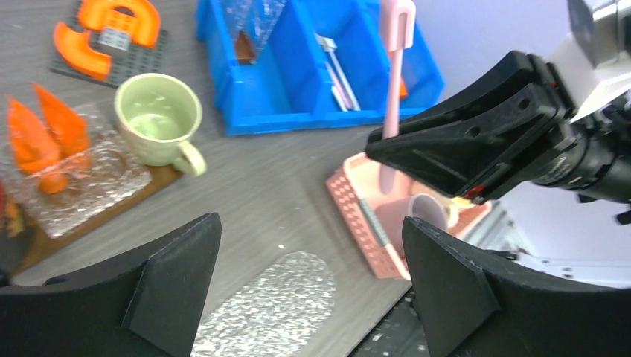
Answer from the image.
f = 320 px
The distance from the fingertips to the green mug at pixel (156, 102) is 0.347 m.
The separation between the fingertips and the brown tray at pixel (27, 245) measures 0.328 m.
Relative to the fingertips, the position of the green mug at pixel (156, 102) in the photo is higher.
